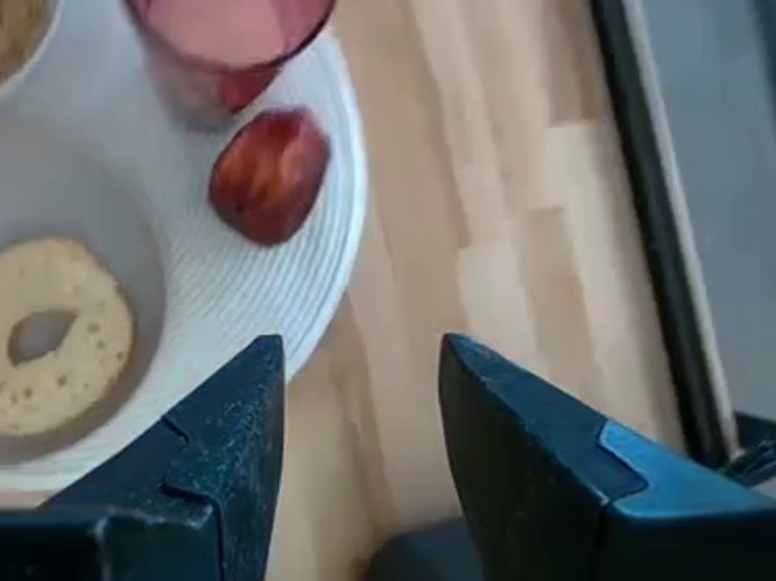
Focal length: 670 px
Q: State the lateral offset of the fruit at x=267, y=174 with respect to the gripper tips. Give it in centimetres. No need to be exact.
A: Best guess: 3 cm to the left.
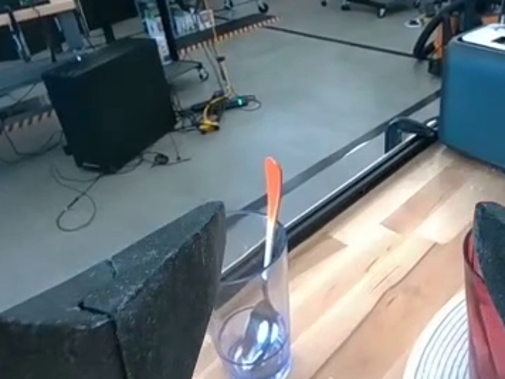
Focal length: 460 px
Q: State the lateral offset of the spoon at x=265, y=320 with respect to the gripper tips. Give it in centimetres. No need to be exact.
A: Best guess: 5 cm to the left.
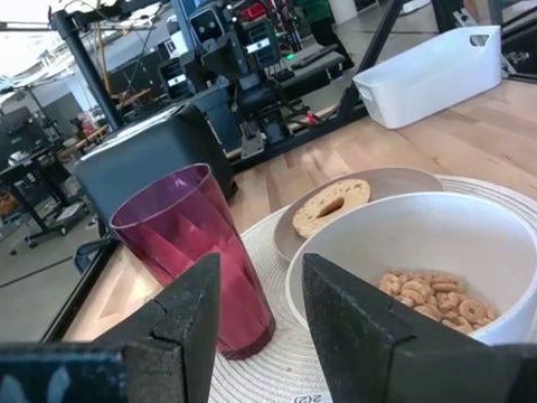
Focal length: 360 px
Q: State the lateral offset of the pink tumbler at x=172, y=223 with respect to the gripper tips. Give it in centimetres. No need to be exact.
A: Best guess: 5 cm to the left.
